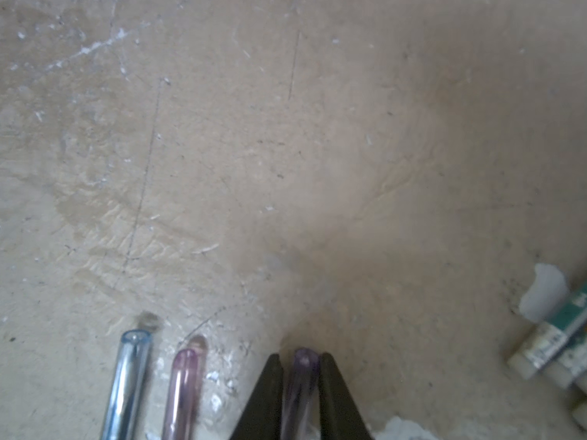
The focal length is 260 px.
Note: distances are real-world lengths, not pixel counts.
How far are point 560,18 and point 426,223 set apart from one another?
0.289 ft

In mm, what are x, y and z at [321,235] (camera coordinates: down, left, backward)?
(6, -11, -99)

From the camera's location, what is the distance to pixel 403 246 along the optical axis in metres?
0.097

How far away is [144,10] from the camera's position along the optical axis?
0.107 meters

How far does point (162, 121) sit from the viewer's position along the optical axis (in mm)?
105

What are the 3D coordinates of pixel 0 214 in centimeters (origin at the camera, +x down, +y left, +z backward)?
(-0.2, 11.9, -10.8)

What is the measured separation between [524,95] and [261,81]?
0.100m

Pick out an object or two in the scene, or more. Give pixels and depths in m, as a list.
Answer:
- pink cover [182,388]: 0.097 m
- blue cover [128,376]: 0.097 m

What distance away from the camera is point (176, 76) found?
0.346 feet

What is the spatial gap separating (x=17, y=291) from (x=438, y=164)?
173mm

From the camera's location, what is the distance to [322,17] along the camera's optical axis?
0.335ft

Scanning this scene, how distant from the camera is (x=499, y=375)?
9.3 centimetres

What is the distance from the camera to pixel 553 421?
91mm

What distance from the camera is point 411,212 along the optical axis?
9.7cm
